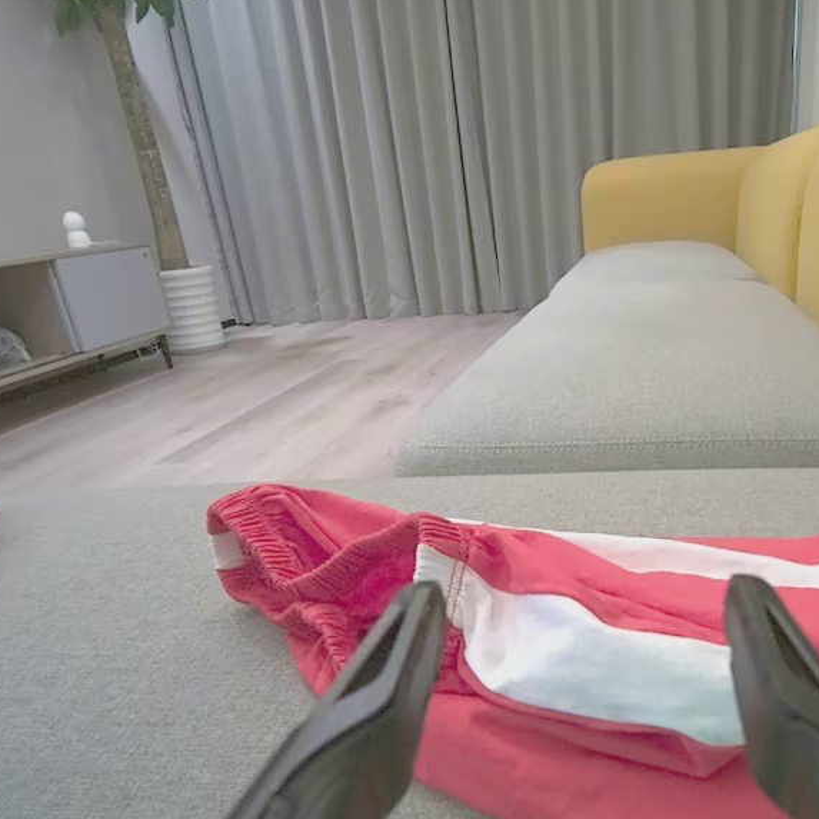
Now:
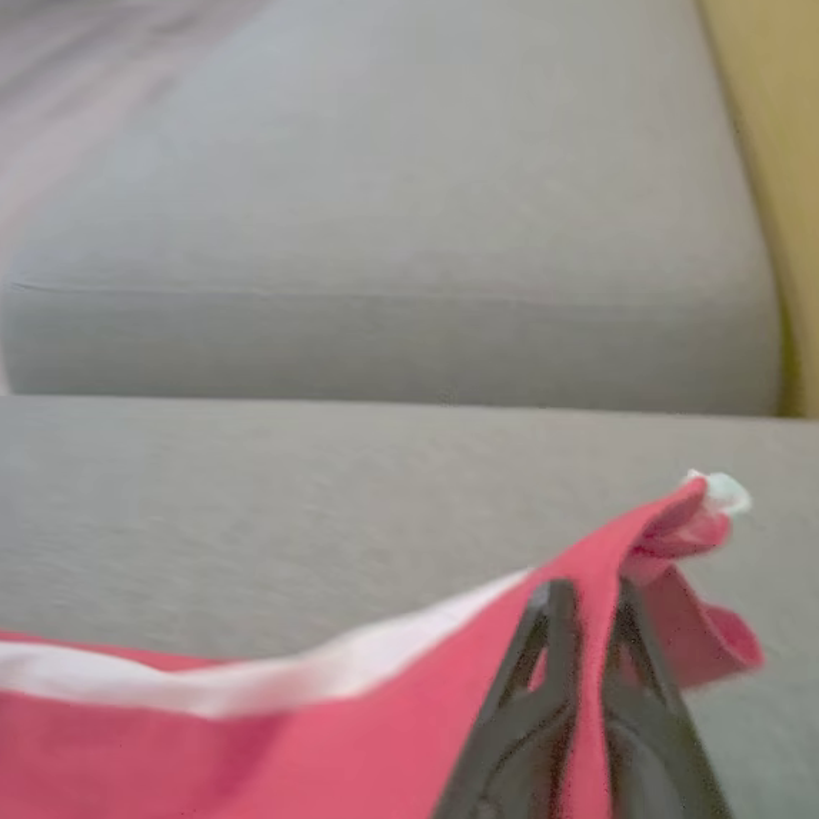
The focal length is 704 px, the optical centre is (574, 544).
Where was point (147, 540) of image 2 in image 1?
[629, 488]
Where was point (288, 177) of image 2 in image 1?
[590, 387]
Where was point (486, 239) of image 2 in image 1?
[730, 406]
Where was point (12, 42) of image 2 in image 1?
[263, 382]
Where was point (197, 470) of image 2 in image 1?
[634, 471]
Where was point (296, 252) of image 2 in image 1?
[608, 419]
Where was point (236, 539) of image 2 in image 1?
[679, 486]
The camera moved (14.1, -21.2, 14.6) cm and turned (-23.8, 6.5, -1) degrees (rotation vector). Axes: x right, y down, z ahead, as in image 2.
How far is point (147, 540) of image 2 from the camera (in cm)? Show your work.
In image 1: (629, 488)
Lens distortion: small
Corrected for the turn = (629, 488) rotated by (23.8, -6.5, 1) degrees = (554, 165)
Parallax in x = 554 - 147 = 407 px
Pixels from centre = 554 - 574 = -20 px
Depth = (focal length × move right - pixels from centre × move ahead) / parallax = (704 × 14.1 - (-20) × 14.6) / 407 = (9926.4 - (-292)) / 407 = 10218.4 / 407 = 25.1 cm
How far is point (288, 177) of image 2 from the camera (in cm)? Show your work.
In image 1: (590, 387)
Lens distortion: small
Corrected for the turn = (590, 387) rotated by (23.8, -6.5, 1) degrees = (510, 23)
Parallax in x = 510 - 288 = 222 px
Pixels from centre = 510 - 574 = -64 px
Depth = (focal length × move right - pixels from centre × move ahead) / parallax = (704 × 14.1 - (-64) × 14.6) / 222 = (9926.4 - (-934.4)) / 222 = 10860.8 / 222 = 48.9 cm
